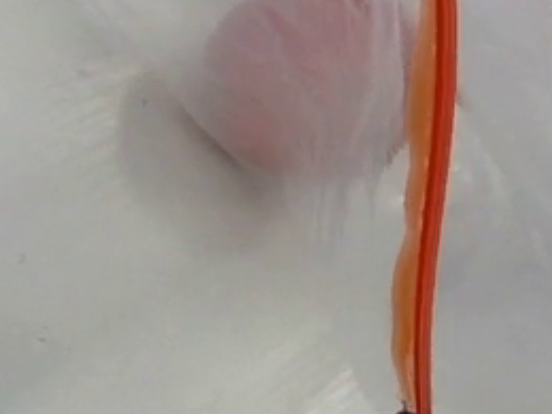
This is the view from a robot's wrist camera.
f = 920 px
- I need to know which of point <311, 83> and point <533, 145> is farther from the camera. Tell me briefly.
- Looks like point <533, 145>.
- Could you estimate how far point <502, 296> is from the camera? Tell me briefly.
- Somewhere near 42.0 centimetres.
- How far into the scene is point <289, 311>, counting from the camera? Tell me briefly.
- 35.7 centimetres or so.
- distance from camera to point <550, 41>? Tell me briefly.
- Somewhere near 47.7 centimetres.
